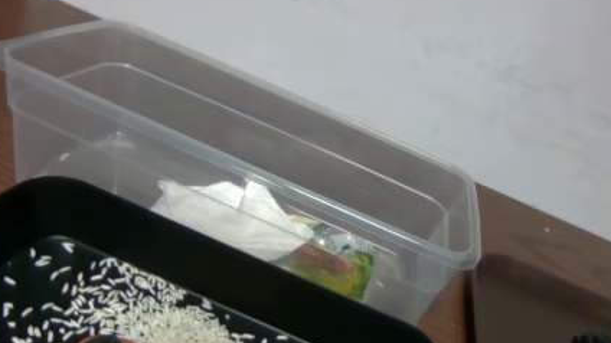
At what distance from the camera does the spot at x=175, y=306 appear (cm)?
29.7 cm
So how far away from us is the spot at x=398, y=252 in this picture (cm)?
28.6 cm
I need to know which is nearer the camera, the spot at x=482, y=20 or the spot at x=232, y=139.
The spot at x=232, y=139
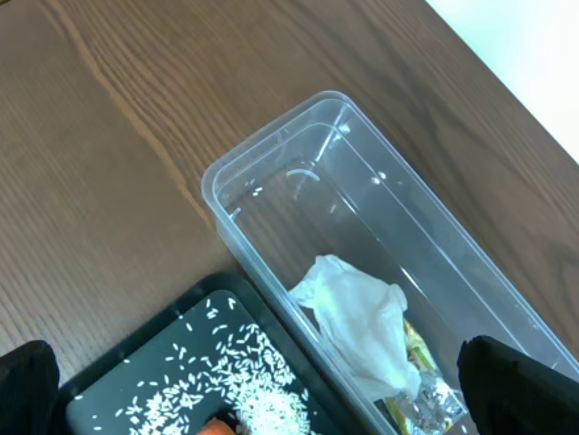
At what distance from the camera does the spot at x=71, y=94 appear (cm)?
38.1 cm
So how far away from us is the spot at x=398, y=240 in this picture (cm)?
40.1 cm
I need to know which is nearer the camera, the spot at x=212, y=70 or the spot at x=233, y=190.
The spot at x=233, y=190
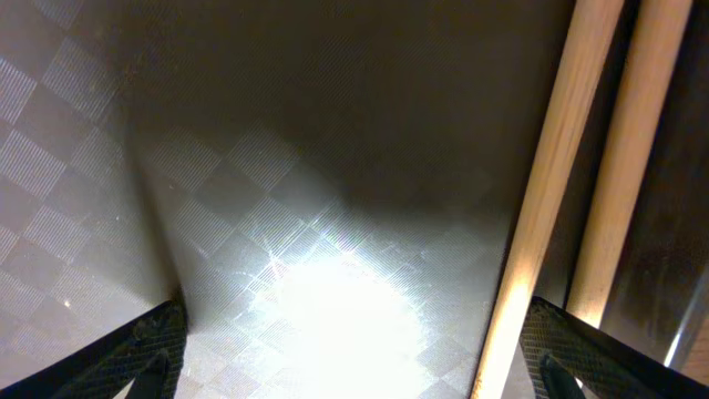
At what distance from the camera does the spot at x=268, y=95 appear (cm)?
7.8 cm
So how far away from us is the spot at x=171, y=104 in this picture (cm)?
7.8 cm
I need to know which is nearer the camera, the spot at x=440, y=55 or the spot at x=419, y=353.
The spot at x=440, y=55
